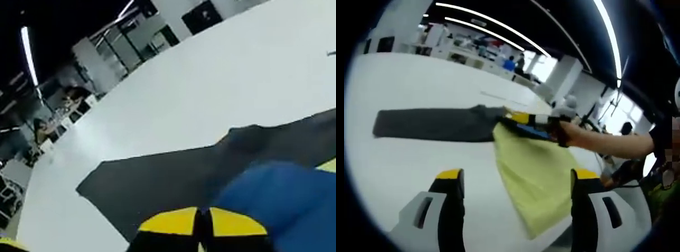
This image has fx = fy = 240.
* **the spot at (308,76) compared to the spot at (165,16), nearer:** the spot at (308,76)
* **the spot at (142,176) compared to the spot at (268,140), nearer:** the spot at (268,140)
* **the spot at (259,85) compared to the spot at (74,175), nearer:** the spot at (259,85)
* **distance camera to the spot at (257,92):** 29.5 cm
